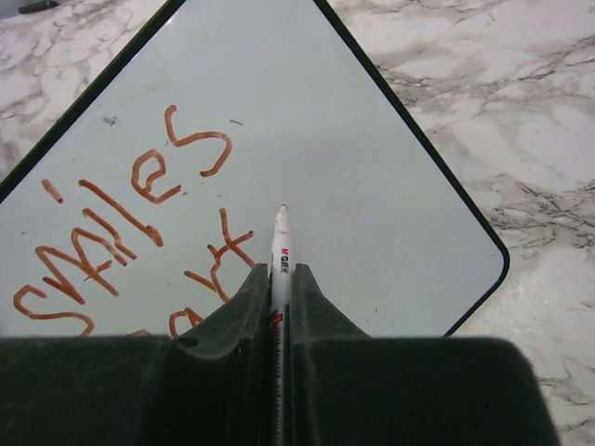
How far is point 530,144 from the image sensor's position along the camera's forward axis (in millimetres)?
335

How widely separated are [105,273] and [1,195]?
2.45 inches

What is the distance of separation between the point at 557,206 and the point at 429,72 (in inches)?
7.13

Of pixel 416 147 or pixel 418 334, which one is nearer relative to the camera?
pixel 416 147

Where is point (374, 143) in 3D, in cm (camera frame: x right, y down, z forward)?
(4.6, -5.1, 22.8)

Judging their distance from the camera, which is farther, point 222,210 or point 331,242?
point 331,242

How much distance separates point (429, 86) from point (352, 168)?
0.211 metres

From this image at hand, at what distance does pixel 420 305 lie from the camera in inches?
11.06

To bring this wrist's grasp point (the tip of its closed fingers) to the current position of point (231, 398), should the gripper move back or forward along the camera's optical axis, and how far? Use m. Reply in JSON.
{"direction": "back", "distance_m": 0.102}

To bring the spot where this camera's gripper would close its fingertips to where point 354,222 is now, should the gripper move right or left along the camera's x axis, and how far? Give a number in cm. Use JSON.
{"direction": "right", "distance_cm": 4.2}

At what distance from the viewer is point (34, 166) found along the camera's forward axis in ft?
0.587

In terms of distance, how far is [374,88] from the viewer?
0.716 ft

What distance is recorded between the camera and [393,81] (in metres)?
0.391

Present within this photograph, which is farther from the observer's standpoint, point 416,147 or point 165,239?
point 416,147

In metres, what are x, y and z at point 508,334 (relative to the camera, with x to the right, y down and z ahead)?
(0.175, 0.092, 0.304)

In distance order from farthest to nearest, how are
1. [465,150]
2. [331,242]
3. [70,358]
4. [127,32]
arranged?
[127,32] → [465,150] → [331,242] → [70,358]

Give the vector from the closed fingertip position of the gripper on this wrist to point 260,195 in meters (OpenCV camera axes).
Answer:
(-0.017, -0.037, 0.065)

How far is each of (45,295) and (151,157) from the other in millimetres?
97

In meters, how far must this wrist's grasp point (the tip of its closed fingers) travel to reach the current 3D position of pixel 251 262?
0.080

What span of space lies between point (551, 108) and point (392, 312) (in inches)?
9.80

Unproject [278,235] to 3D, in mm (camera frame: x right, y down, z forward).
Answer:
(-10, 5, 165)

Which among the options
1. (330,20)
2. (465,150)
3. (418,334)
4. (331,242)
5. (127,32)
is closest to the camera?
(330,20)

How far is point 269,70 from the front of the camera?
0.645ft

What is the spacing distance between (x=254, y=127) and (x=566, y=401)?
12.29 inches

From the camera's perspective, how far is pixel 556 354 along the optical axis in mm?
290

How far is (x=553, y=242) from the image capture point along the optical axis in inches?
12.21

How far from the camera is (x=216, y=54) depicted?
187 millimetres
